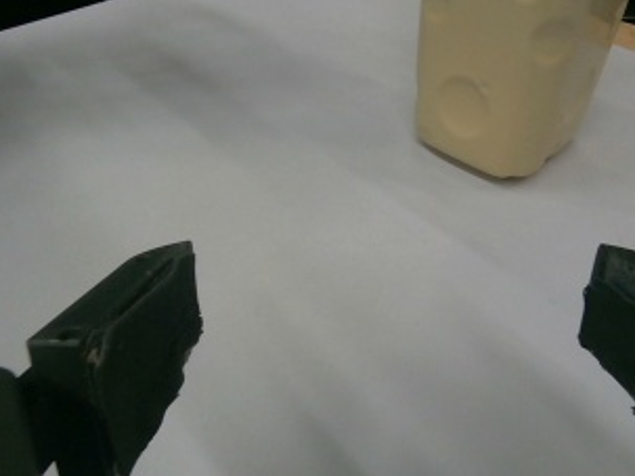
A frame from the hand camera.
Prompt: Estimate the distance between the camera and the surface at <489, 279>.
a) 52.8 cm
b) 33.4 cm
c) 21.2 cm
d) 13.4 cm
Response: c

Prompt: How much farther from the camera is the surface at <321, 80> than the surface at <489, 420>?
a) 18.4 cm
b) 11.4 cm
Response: a

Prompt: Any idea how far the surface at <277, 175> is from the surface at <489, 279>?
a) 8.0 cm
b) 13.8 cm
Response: b

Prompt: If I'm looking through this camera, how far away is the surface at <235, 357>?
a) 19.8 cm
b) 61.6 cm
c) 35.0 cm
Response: a

